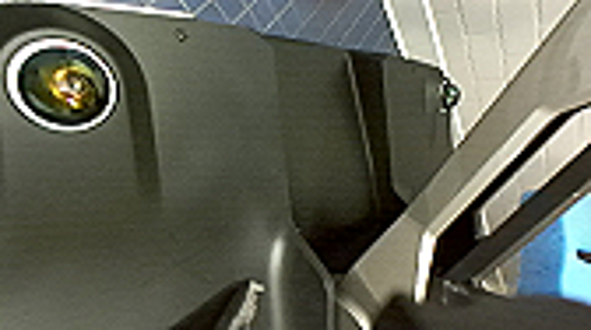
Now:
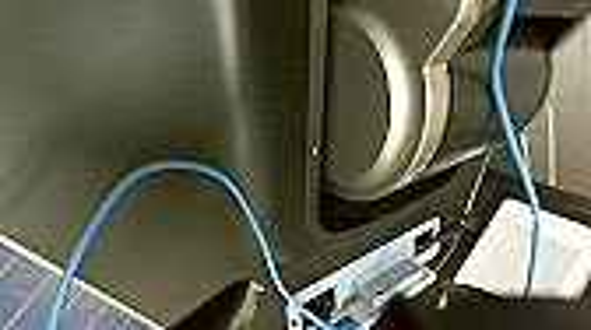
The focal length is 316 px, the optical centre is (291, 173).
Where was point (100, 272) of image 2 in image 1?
out of view
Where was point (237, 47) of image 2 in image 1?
[283, 315]
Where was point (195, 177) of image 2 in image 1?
out of view
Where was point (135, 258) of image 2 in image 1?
out of view
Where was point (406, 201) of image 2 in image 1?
out of view
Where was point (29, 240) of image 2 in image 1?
out of view
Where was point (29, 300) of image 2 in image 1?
out of view
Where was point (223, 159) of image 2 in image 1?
out of view
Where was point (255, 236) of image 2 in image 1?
out of view
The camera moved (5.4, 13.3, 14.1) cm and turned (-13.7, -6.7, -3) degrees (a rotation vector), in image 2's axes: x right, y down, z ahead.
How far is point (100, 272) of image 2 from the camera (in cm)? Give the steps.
Match in image 1: out of view, so can't triangulate
Depth by eye ≈ 16.4 cm
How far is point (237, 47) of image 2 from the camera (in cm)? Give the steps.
Match in image 1: (283, 315)
Lens distortion: small
With the camera's turn undone = (283, 315) rotated by (13.7, 6.7, 3) degrees = (314, 232)
Parallax in y = 232 - 47 = 185 px
Pixels from centre = 232 - 173 = 59 px
Depth = (focal length · move down - pixels from centre · move ahead) / parallax = (316 · 13.3 - 59 · 14.1) / 185 = (4202.8 - 831.9) / 185 = 3370.9 / 185 = 18.2 cm
